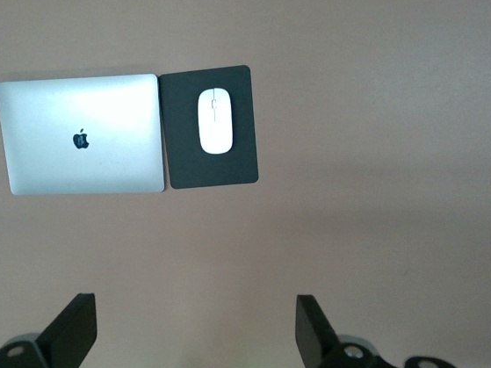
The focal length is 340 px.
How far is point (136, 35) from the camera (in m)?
0.592
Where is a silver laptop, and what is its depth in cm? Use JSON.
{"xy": [84, 135], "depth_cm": 62.0}
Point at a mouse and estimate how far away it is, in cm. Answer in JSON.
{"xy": [213, 105], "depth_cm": 59.0}
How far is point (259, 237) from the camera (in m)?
0.641
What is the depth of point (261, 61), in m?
0.587
